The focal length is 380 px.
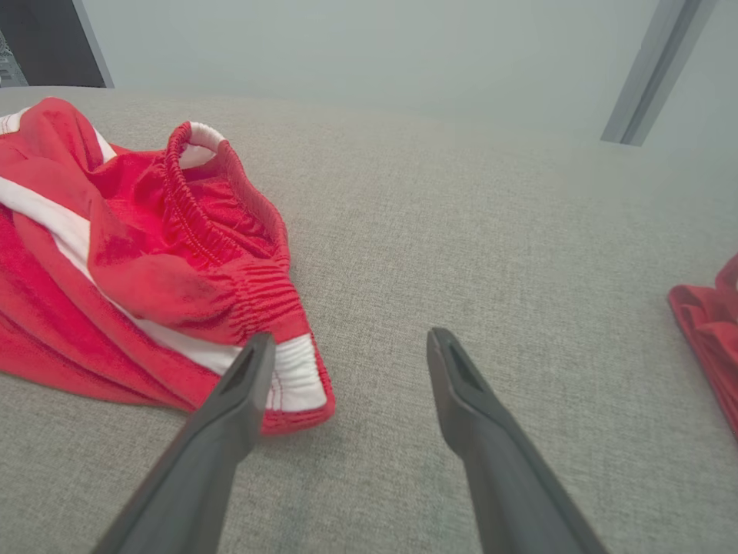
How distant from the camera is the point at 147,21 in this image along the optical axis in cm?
70.3

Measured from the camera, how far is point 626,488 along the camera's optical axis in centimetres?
13.2

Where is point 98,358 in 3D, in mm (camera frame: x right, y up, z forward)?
(-113, -34, 148)

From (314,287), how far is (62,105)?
0.201 metres

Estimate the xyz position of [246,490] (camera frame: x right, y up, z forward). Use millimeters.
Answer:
(-44, -76, 127)

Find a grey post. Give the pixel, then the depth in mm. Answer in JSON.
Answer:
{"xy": [653, 61], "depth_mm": 560}

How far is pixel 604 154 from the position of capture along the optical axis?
327 millimetres

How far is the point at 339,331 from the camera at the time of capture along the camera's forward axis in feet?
0.563

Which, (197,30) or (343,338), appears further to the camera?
(197,30)

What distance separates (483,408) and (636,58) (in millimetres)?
685

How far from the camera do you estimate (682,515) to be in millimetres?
127

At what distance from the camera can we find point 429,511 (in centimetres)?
12.4

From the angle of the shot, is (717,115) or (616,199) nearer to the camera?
(616,199)

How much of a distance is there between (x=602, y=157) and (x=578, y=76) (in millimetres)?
360

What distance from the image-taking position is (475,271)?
0.667 ft

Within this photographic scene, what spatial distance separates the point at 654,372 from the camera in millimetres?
166

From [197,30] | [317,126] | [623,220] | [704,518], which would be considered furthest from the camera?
[197,30]
